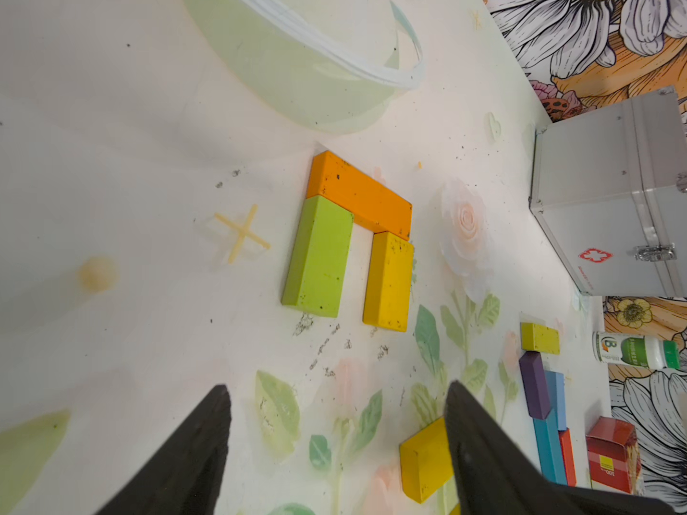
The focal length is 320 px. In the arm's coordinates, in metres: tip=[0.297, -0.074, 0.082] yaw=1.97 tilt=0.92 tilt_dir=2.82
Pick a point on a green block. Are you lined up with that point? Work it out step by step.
Green block: at (320, 257)
Where the gripper would land if it went straight down: (232, 357)
Gap right in the image ≈ 0.044 m
Gap up in the image ≈ 0.045 m
Image right, in the arm's axes = (cos(yaw), sin(yaw)) = (cos(1.97), sin(1.97)) = (-0.389, 0.921)
Image up, in the arm's axes = (-sin(yaw), cos(yaw)) = (-0.921, -0.389)
Move = gap right × image right + gap up × image up = 0.044 × (-0.389, 0.921) + 0.045 × (-0.921, -0.389) = (-0.059, 0.023) m
Target = tip + move = (0.297, -0.074) + (-0.059, 0.023) = (0.238, -0.051) m
Length of the move = √((-0.059)² + 0.023²) = 0.063 m
Lined up (within 0.02 m)? 0.063 ≥ 0.02, so no
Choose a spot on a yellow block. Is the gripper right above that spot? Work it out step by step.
Yellow block: at (389, 281)
Where the gripper would land if it went straight down: (232, 357)
Gap right in the image ≈ 0.102 m
Gap up in the image ≈ 0.033 m
Image right, in the arm's axes = (cos(yaw), sin(yaw)) = (cos(1.97), sin(1.97)) = (-0.389, 0.921)
Image up, in the arm's axes = (-sin(yaw), cos(yaw)) = (-0.921, -0.389)
Move = gap right × image right + gap up × image up = 0.102 × (-0.389, 0.921) + 0.033 × (-0.921, -0.389) = (-0.070, 0.081) m
Target = tip + move = (0.297, -0.074) + (-0.070, 0.081) = (0.227, 0.007) m
Length of the move = √((-0.070)² + 0.081²) = 0.107 m
Lined up (within 0.02 m)? 0.107 ≥ 0.02, so no
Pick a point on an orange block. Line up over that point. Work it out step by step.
Orange block: at (359, 196)
Where the gripper would land if it went straight down: (232, 357)
Gap right in the image ≈ 0.076 m
Gap up in the image ≈ 0.084 m
Image right, in the arm's axes = (cos(yaw), sin(yaw)) = (cos(1.97), sin(1.97)) = (-0.389, 0.921)
Image up, in the arm's axes = (-sin(yaw), cos(yaw)) = (-0.921, -0.389)
Move = gap right × image right + gap up × image up = 0.076 × (-0.389, 0.921) + 0.084 × (-0.921, -0.389) = (-0.107, 0.037) m
Target = tip + move = (0.297, -0.074) + (-0.107, 0.037) = (0.190, -0.037) m
Length of the move = √((-0.107)² + 0.037²) = 0.113 m
Lined up before the move (within 0.02 m)? 0.113 ≥ 0.02, so no
